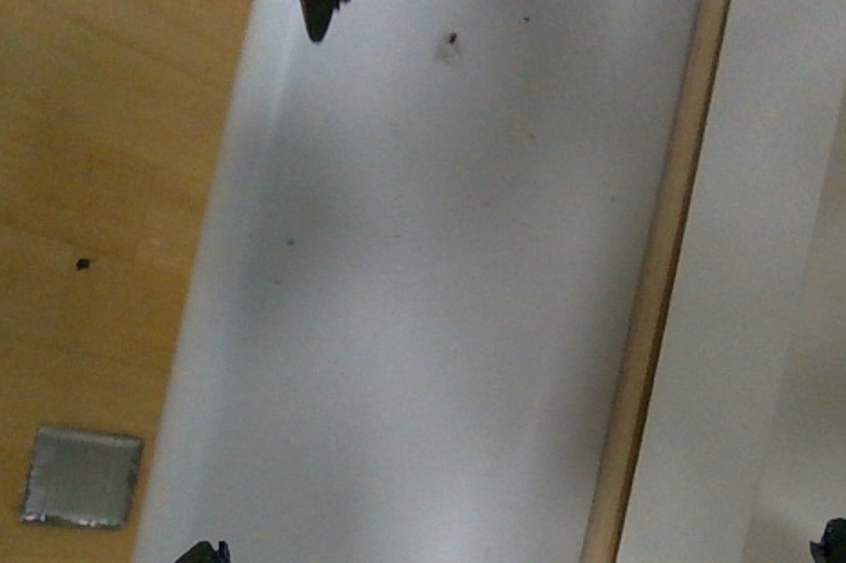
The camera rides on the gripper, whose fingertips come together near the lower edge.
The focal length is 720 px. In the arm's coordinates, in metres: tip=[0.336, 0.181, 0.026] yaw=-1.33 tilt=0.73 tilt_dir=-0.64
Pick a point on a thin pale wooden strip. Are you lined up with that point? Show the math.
Thin pale wooden strip: at (638, 395)
Spot straight below the gripper: (210, 429)
Error right in the picture ≈ 0.157 m
Error up in the picture ≈ 0.005 m
Picture right, in the arm's axes = (cos(yaw), sin(yaw)) = (cos(-1.33), sin(-1.33)) = (0.238, -0.971)
Picture up, in the arm's axes = (-sin(yaw), cos(yaw)) = (0.971, 0.238)
Move = error right × picture right + error up × picture up = 0.157 × (0.238, -0.971) + 0.005 × (0.971, 0.238) = (0.042, -0.151) m
New position = tip + move = (0.336, 0.181) + (0.042, -0.151) = (0.378, 0.030) m
Length of the move = √(0.042² + (-0.151)²) = 0.157 m
Lined up (within 0.02 m)? 0.157 ≥ 0.02, so no
